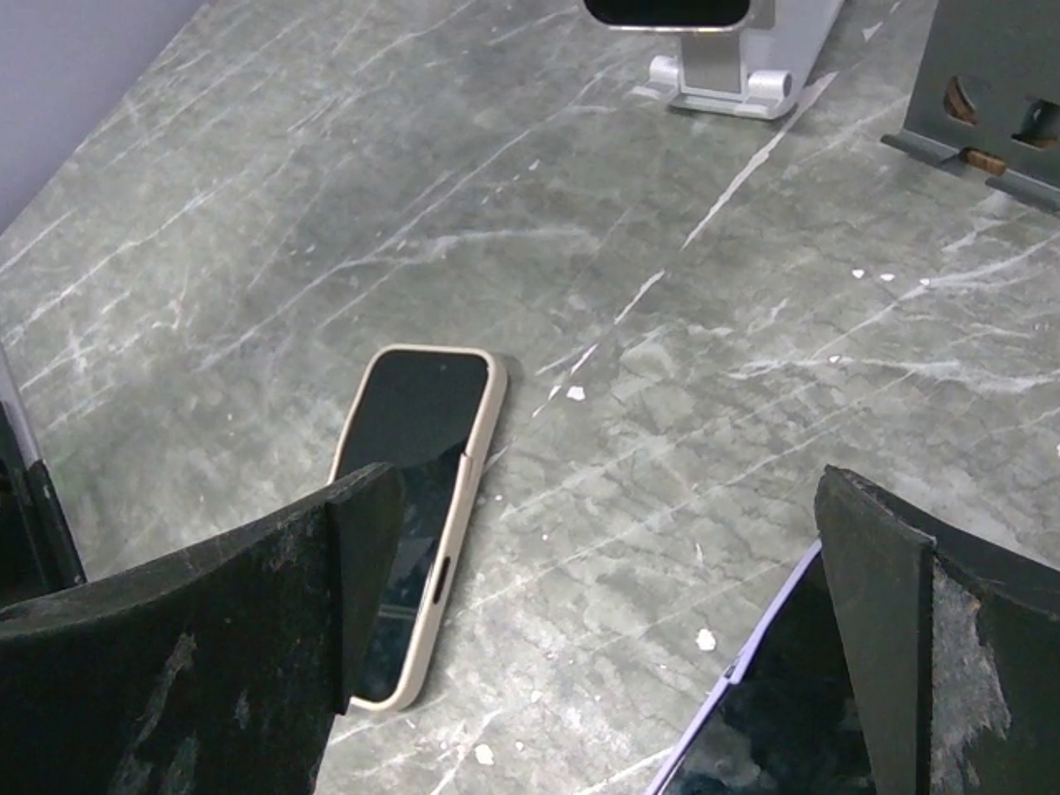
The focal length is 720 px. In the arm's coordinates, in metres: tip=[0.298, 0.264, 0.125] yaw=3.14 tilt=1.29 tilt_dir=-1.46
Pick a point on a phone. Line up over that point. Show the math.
Phone: at (429, 396)
Going straight down, the gripper lands at: (747, 571)
Error right in the image ≈ -0.135 m
Error up in the image ≈ 0.083 m
Image right, in the arm's axes = (cos(yaw), sin(yaw)) = (cos(3.14), sin(3.14)) = (-1.000, 0.002)
Image up, in the arm's axes = (-sin(yaw), cos(yaw)) = (-0.002, -1.000)
Move = error right · image right + error up · image up = -0.135 · (-1.000, 0.002) + 0.083 · (-0.002, -1.000) = (0.135, -0.083) m
Goal = tip + move = (0.298, 0.264) + (0.135, -0.083) = (0.433, 0.181) m
Length of the move = √(0.135² + (-0.083)²) = 0.158 m
Lined up before moving (within 0.02 m)? 0.158 ≥ 0.02, so no
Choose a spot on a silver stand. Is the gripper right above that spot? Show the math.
Silver stand: at (742, 70)
Going straight down, the gripper lands at: (747, 571)
Error right in the image ≈ 0.018 m
Error up in the image ≈ 0.199 m
Image right, in the arm's axes = (cos(yaw), sin(yaw)) = (cos(3.14), sin(3.14)) = (-1.000, 0.002)
Image up, in the arm's axes = (-sin(yaw), cos(yaw)) = (-0.002, -1.000)
Move = error right · image right + error up · image up = 0.018 · (-1.000, 0.002) + 0.199 · (-0.002, -1.000) = (-0.018, -0.199) m
Goal = tip + move = (0.298, 0.264) + (-0.018, -0.199) = (0.280, 0.065) m
Length of the move = √((-0.018)² + (-0.199)²) = 0.200 m
Lined up (within 0.02 m)? 0.200 ≥ 0.02, so no
